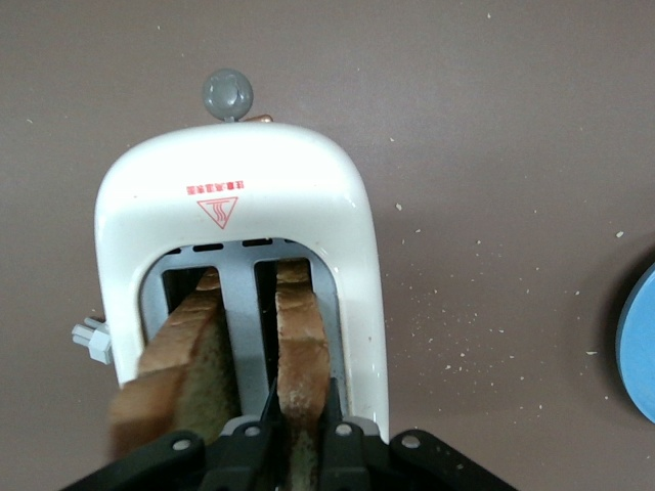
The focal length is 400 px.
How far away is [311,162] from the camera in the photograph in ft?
0.554

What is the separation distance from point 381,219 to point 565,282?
0.576 ft

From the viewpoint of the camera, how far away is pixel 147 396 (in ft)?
0.433

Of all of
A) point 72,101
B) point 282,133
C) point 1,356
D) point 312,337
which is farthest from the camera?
point 1,356

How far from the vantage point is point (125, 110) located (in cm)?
31.2

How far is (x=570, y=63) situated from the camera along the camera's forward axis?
0.315 metres

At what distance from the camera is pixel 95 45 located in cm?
30.2

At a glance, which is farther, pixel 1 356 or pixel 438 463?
pixel 1 356

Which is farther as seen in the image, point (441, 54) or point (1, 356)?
point (1, 356)

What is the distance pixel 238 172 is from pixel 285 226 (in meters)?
0.030

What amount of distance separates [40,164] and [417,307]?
0.334 m

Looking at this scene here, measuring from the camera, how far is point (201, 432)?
5.95 inches

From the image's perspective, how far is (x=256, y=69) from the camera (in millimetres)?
310

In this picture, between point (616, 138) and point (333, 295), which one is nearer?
point (333, 295)

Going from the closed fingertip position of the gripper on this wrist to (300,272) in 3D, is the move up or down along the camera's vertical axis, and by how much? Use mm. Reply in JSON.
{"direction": "up", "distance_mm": 52}

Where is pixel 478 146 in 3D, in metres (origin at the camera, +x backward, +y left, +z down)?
(-0.326, -0.122, -0.085)

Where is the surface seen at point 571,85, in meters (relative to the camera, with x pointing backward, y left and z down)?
(-0.319, -0.195, -0.133)

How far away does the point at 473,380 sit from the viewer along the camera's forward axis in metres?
0.365

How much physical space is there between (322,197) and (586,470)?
41.1 centimetres

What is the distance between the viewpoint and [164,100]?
311 mm

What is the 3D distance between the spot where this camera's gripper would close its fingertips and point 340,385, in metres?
0.028

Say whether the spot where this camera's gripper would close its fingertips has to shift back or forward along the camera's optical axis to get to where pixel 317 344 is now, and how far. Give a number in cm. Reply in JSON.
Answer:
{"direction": "back", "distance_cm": 2.0}

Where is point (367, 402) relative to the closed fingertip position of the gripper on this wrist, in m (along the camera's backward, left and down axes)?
(-0.025, -0.028, 0.011)

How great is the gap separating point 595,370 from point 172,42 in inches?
18.23

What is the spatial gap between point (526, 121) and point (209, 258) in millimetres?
282

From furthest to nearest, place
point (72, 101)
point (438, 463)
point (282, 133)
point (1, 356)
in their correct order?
point (1, 356) > point (72, 101) > point (282, 133) > point (438, 463)

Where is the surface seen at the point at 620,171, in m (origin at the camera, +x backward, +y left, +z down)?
(-0.333, -0.245, -0.067)
